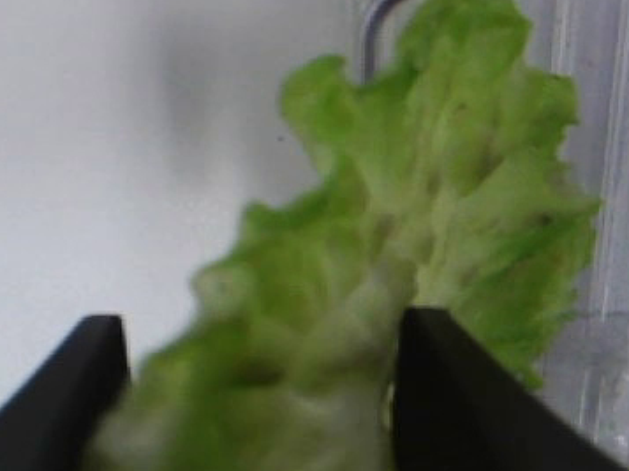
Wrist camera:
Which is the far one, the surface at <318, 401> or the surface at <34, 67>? The surface at <34, 67>
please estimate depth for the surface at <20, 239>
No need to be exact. 17 cm
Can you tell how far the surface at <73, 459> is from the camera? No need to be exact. 10 cm
